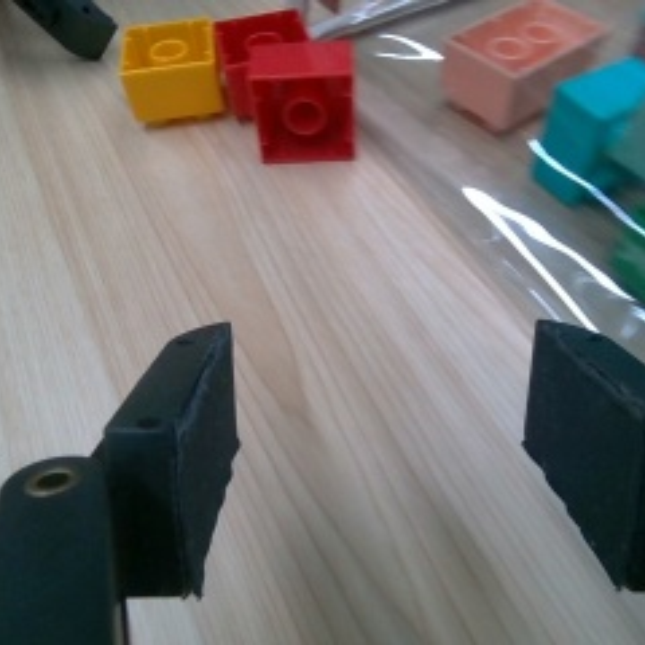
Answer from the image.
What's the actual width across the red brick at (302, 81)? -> 3.1 cm.
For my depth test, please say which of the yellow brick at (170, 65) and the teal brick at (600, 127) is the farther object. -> The yellow brick.
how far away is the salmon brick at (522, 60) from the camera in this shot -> 18.6 cm.
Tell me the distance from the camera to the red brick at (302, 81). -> 17.1 cm.
